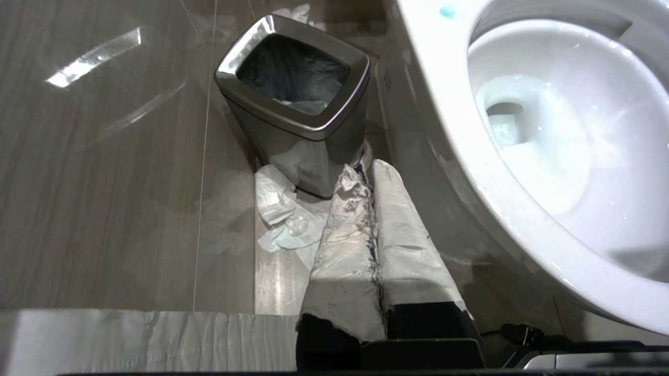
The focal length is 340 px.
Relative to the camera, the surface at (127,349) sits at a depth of 0.16 meters.
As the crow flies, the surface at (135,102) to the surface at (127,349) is 0.29 meters.
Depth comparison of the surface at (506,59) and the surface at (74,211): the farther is the surface at (506,59).
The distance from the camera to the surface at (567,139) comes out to 0.54 meters.
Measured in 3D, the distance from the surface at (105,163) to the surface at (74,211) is 0.06 meters.
